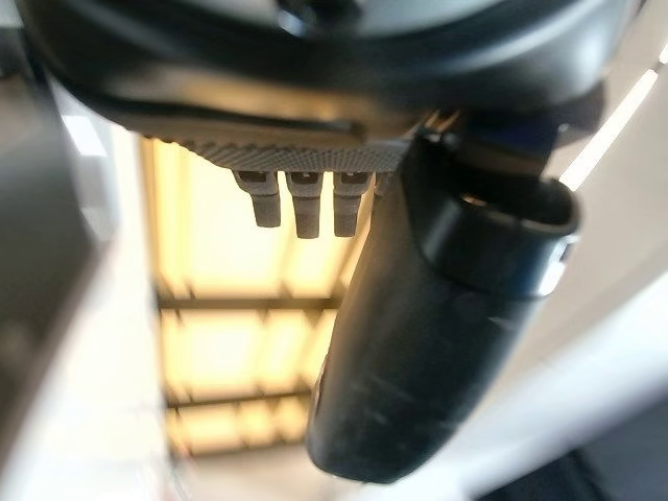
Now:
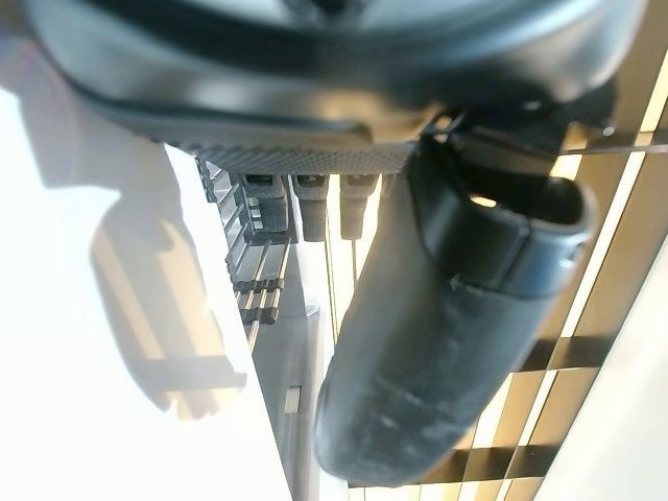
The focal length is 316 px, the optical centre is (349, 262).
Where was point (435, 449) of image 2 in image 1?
on the gripper
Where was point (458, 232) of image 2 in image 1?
on the gripper
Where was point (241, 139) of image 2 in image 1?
on the gripper
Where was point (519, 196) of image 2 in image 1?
on the gripper
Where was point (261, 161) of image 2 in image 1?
on the gripper
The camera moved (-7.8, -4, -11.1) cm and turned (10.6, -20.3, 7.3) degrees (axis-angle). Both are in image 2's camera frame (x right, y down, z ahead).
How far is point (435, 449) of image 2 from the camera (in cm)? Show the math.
Same point in image 1: it moves with the camera, so can't triangulate
Depth by eye ≈ 7.3 cm
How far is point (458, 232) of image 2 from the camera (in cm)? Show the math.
Same point in image 1: it moves with the camera, so can't triangulate
Depth by eye ≈ 5.0 cm
